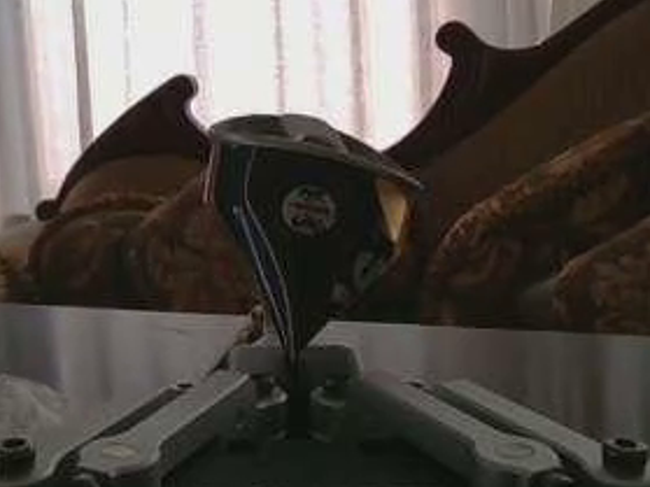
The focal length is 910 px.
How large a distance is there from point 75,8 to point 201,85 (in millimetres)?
424

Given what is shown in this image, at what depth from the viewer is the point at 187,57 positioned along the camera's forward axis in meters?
2.40

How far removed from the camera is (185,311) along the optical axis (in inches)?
56.35

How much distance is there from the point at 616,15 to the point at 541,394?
4.379ft

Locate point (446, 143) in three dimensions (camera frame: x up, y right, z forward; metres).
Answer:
(0.187, 0.220, 1.698)

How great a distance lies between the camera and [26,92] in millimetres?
2534

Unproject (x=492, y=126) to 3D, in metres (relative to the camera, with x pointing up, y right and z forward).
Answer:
(0.212, 0.299, 1.664)

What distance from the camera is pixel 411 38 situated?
7.427 ft

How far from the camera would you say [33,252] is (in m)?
1.65

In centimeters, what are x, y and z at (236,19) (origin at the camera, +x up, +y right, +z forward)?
(58.9, -23.4, 235.0)

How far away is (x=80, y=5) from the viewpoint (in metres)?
2.43

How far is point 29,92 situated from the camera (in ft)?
8.31

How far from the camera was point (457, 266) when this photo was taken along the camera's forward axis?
4.752ft

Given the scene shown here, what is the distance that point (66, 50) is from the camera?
8.128 ft
